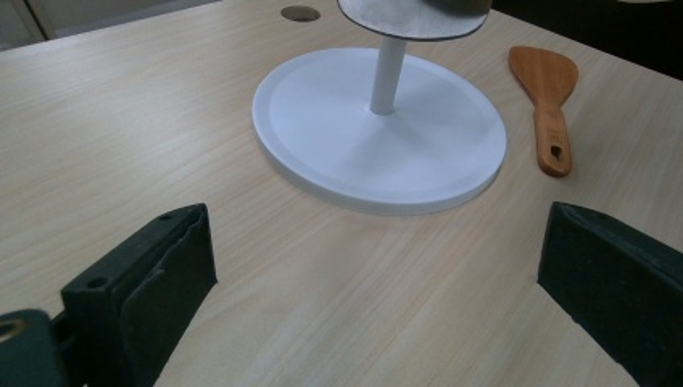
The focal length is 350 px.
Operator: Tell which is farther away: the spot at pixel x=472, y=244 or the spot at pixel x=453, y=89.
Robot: the spot at pixel x=453, y=89
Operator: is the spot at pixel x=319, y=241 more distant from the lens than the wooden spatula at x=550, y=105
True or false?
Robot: false
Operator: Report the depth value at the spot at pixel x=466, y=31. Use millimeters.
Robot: roughly 185 millimetres
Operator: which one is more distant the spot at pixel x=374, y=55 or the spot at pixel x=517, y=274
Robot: the spot at pixel x=374, y=55
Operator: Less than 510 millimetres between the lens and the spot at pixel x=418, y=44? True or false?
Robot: true
